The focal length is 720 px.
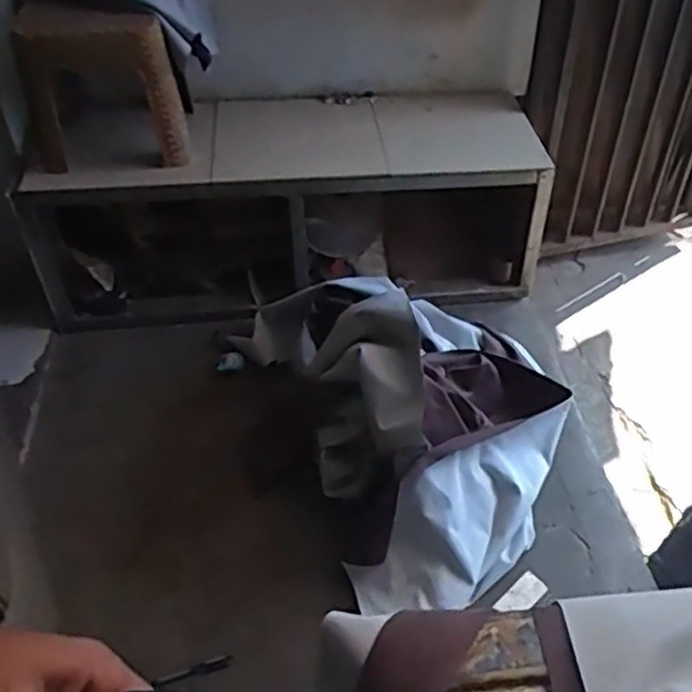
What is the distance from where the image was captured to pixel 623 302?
6.900 feet

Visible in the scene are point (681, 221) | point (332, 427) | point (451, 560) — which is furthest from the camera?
point (681, 221)

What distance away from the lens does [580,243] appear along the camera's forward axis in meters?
2.201

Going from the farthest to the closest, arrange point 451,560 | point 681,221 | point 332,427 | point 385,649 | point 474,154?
point 681,221
point 474,154
point 332,427
point 451,560
point 385,649

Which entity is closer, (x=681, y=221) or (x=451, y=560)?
(x=451, y=560)

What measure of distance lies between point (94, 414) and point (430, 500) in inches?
31.83

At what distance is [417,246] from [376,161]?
0.861ft

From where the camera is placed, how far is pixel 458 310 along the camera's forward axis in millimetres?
1896

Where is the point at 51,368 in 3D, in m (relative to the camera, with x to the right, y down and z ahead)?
(-0.658, 0.049, 1.707)

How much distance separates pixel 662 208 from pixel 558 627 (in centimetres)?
198.4

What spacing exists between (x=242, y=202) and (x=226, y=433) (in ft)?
1.676

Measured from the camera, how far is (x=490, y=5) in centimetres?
173.3

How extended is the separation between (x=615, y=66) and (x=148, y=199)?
1.274 m

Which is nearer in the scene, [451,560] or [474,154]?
[451,560]

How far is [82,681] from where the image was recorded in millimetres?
351

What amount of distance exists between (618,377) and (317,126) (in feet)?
3.360

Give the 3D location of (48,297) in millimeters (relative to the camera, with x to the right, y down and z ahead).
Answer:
(-689, -115, 1764)

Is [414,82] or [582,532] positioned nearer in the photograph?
[582,532]

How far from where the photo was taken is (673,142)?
2.059 m

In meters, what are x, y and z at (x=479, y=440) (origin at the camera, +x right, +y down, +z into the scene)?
(0.250, 0.177, 1.325)

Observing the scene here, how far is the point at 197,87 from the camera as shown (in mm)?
1717

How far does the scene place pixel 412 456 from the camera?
4.161ft

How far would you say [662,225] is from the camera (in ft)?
7.279
